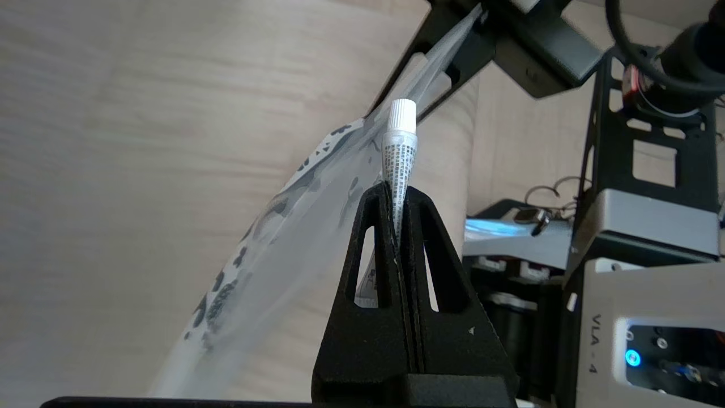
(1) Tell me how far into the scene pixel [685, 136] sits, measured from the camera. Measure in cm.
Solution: 46.7 cm
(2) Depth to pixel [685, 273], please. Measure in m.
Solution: 0.300 m
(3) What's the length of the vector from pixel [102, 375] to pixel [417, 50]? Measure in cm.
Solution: 24.5 cm
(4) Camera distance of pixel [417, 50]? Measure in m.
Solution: 0.188 m
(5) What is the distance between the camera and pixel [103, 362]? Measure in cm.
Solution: 20.5 cm
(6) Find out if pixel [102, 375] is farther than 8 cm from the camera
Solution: yes
